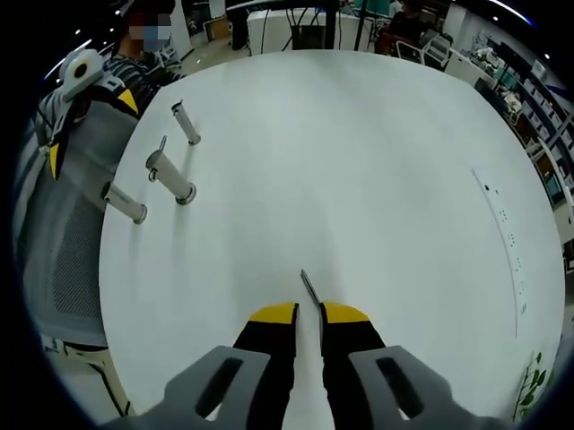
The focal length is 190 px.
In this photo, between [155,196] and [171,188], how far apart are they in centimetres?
5.7

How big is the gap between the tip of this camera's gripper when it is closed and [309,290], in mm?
18

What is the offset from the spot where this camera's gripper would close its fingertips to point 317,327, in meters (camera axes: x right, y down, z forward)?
(0.010, 0.022, 0.005)

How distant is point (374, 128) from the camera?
0.215m

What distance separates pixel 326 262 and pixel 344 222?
39 millimetres

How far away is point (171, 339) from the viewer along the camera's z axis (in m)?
0.120

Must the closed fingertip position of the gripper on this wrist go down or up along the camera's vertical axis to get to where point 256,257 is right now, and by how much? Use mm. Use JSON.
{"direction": "up", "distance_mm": 30}

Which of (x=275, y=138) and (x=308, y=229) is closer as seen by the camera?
(x=308, y=229)

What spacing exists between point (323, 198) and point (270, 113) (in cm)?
14.7

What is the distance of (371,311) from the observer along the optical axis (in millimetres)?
135

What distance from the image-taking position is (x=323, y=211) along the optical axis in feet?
0.554

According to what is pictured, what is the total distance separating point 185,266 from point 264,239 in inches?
3.15

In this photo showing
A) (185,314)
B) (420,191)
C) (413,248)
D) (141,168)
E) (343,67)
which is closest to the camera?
(185,314)

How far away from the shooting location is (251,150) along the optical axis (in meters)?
0.199

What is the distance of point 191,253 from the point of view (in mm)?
153

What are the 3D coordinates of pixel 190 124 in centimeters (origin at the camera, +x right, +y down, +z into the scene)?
(-13.3, -11.7, 18.4)

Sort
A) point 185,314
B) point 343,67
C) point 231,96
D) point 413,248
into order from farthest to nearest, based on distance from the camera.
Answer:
point 343,67, point 231,96, point 413,248, point 185,314

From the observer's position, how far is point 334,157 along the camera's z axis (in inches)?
7.61

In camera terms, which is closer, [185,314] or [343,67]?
[185,314]

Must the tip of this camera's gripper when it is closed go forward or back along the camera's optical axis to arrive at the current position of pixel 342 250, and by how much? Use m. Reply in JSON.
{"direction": "forward", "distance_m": 0.029}

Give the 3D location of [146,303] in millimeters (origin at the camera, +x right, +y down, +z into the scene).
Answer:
(-154, 85, 132)

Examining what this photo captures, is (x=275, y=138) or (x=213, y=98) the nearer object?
(x=275, y=138)

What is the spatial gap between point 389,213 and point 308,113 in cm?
16.5

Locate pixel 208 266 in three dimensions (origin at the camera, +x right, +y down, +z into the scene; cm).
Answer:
(-7.9, 4.1, 14.9)

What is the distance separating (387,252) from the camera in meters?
0.153

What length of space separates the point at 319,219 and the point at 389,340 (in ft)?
0.409

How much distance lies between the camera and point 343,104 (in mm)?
235
